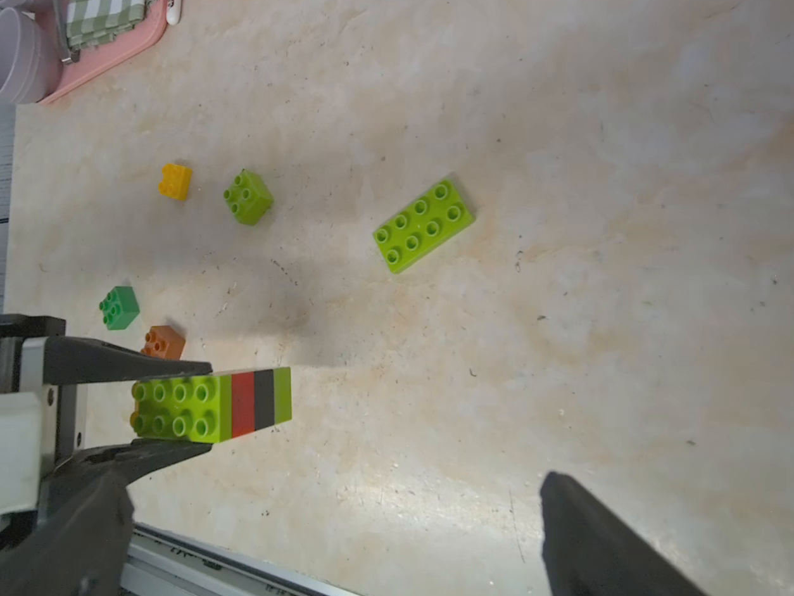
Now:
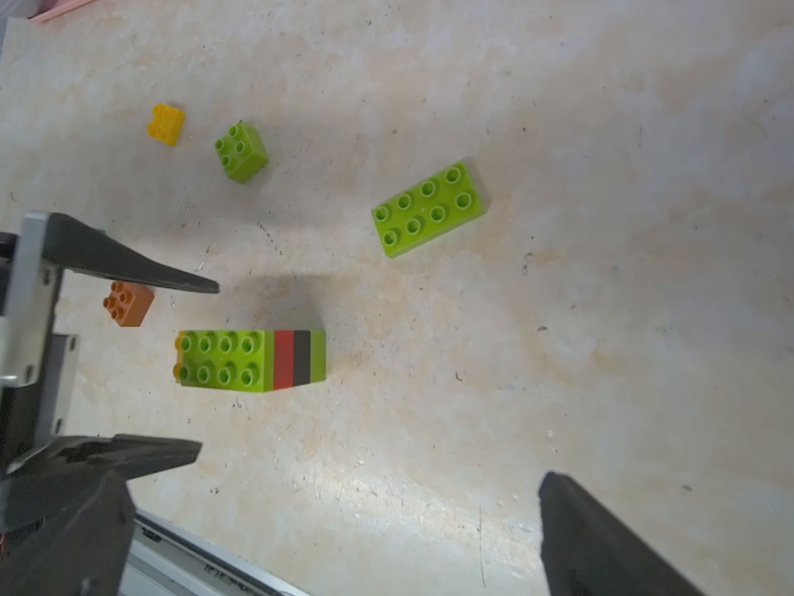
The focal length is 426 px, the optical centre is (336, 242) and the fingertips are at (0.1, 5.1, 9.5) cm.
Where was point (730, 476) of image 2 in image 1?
[727, 425]
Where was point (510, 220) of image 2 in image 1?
[497, 224]
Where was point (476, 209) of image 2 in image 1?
[465, 219]
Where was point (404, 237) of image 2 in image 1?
[405, 253]
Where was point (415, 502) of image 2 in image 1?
[450, 494]
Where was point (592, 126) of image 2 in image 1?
[559, 129]
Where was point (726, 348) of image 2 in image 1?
[706, 311]
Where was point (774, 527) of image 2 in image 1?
[772, 465]
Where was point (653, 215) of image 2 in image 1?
[623, 200]
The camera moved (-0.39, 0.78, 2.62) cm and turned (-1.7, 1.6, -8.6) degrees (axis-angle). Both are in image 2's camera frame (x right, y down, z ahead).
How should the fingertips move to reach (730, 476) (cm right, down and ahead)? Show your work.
In image 1: (727, 425)
Lens distortion: small
Corrected for the turn = (727, 425) rotated by (1.7, -1.6, 8.6) degrees = (671, 459)
Parallax in x = 671 - 730 = -59 px
Pixels from centre = 671 - 336 = 335 px
Depth = (focal length * move right - pixels from centre * move ahead) / parallax = (426 * (-0.39) - 335 * 2.62) / (-59) = (-166.14 - 877.7) / (-59) = -1043.84 / (-59) = 17.7 cm
Right of the camera ~ 16.5 cm
Down from the camera ~ 9.1 cm
Offset = (right, down, depth) - fingertips = (16.5, 9.1, 17.7) - (0.1, 5.1, 9.5) = (16.4, 4.0, 8.2) cm
Would the fingertips close on that exact spot? no
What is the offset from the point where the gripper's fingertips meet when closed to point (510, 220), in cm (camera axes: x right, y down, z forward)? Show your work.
In image 1: (497, 224)
Lens distortion: small
Corrected for the turn = (497, 224) rotated by (1.7, -1.6, 8.6) degrees = (486, 235)
Parallax in x = 486 - 510 = -24 px
Pixels from centre = 486 - 336 = 150 px
Depth = (focal length * move right - pixels from centre * move ahead) / parallax = (426 * (-0.39) - 150 * 2.62) / (-24) = (-166.14 - 393) / (-24) = -559.14 / (-24) = 23.3 cm
Right of the camera = (x - centre x) * depth / focal length = (510 - 336) * 23.3 / 426 = 9.5 cm
Down from the camera = (y - centre y) * depth / focal length = (220 - 242) * 23.3 / 426 = -1.2 cm
Offset = (right, down, depth) - fingertips = (9.5, -1.2, 23.3) - (0.1, 5.1, 9.5) = (9.4, -6.3, 13.8) cm
Would the fingertips close on that exact spot? no
